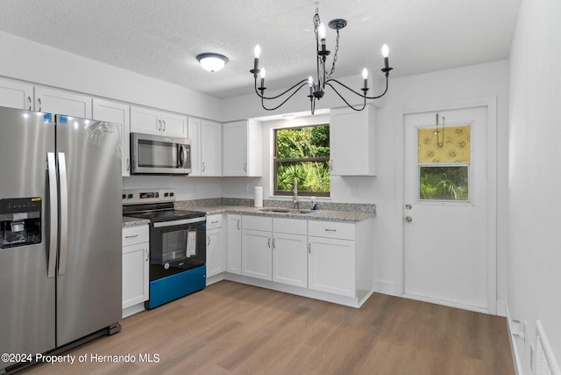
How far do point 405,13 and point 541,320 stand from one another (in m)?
1.96

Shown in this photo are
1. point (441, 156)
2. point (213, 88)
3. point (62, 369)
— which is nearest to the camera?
point (62, 369)

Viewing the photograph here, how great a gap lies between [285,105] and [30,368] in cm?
338

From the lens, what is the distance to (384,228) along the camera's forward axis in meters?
3.71

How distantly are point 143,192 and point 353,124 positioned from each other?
2.52m

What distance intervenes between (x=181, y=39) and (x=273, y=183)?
2.39 metres

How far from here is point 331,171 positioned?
3756mm

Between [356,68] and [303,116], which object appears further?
[303,116]

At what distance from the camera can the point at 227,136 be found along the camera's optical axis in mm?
4652

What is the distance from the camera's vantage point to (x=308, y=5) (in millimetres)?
2135

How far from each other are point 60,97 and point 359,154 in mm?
2907

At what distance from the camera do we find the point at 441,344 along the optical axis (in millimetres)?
2564

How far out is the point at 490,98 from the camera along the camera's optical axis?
3148 mm

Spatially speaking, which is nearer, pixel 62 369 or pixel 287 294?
pixel 62 369

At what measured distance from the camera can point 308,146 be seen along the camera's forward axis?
4.41 metres

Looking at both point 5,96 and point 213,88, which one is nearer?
point 5,96

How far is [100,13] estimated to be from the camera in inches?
89.5

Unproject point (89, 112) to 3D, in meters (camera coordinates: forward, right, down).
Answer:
(3.13, -1.81, -0.71)

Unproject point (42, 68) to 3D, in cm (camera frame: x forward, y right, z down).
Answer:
(278, -201, -101)

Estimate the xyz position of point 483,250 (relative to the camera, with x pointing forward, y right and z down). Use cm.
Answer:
(323, 199, 62)

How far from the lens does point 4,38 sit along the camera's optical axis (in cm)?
257

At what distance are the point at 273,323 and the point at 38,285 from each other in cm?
183

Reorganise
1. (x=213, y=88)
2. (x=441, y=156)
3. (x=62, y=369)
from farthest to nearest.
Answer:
1. (x=213, y=88)
2. (x=441, y=156)
3. (x=62, y=369)
